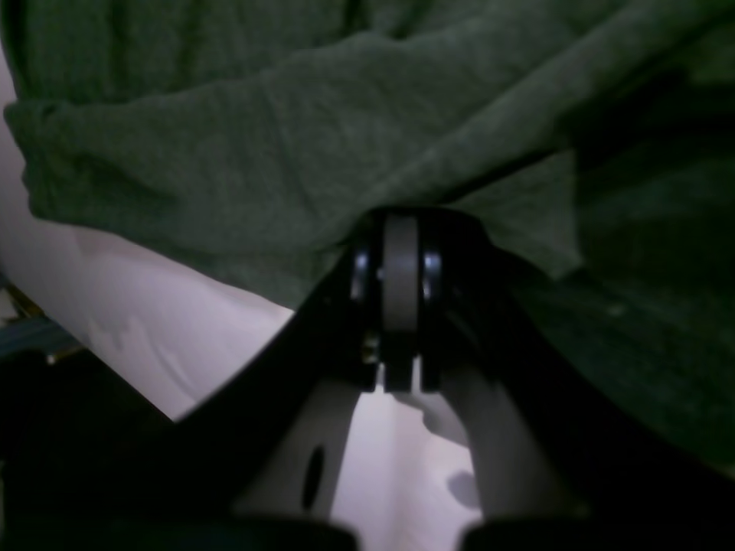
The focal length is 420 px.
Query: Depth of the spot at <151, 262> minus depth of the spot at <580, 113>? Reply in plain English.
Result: Depth-wise, the spot at <151, 262> exceeds the spot at <580, 113> by 16.8 centimetres.
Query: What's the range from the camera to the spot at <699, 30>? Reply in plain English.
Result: The range from the camera to the spot at <699, 30> is 6.2 centimetres.
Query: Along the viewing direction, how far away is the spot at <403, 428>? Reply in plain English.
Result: The picture puts the spot at <403, 428> at a depth of 15.3 centimetres.
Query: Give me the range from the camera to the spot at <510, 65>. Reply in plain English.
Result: From the look of it, the spot at <510, 65> is 8.3 centimetres from the camera.
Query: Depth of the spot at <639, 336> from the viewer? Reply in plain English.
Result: Looking through the camera, the spot at <639, 336> is about 8.3 centimetres away.
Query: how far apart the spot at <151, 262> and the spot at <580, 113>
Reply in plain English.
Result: As the crow flies, the spot at <151, 262> to the spot at <580, 113> is 23.3 centimetres.
